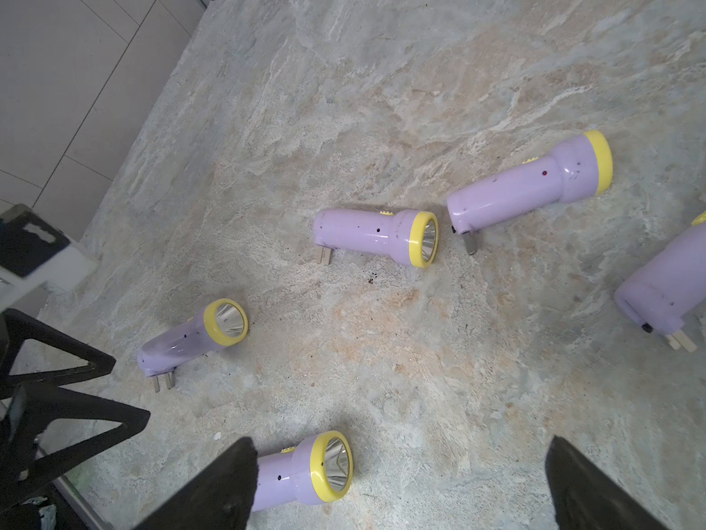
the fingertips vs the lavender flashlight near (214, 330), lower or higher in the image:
Lower
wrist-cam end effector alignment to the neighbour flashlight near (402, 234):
0.1in to the right and 0.3in up
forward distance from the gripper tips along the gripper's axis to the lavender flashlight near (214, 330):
7.4in
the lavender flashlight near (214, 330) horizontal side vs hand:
Left
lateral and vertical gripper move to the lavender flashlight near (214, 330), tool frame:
7.4in to the left and 3.5in down
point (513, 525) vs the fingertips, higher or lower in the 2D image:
Lower
